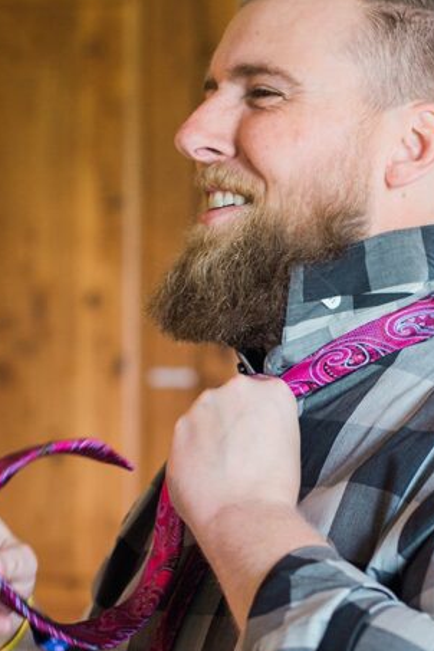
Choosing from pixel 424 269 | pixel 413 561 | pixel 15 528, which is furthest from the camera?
pixel 15 528

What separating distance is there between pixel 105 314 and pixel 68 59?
0.60 meters

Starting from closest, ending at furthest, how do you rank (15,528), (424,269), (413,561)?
(413,561) < (424,269) < (15,528)

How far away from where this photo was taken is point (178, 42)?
3389mm

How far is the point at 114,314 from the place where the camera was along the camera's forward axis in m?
3.36

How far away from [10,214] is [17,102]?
0.86 ft

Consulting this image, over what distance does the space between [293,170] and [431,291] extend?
0.51ft

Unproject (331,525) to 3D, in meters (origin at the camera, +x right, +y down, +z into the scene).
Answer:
(0.09, 0.15, 1.07)

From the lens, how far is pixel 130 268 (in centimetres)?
337

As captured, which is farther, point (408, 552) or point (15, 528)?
point (15, 528)

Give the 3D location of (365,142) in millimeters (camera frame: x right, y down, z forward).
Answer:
(126, -154, 1240)

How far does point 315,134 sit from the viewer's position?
1.23 metres

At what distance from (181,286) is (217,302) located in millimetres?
40

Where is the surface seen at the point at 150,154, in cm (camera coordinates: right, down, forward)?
(-15, -39, 338)

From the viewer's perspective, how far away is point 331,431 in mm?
1141

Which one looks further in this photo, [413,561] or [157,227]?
[157,227]

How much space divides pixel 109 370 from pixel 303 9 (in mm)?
2141

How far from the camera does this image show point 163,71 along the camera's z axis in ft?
11.1

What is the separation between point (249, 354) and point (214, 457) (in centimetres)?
29

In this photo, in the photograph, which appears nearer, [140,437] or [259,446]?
[259,446]

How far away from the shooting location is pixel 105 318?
3363mm

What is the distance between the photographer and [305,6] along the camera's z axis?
1270 mm

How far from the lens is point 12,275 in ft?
11.2
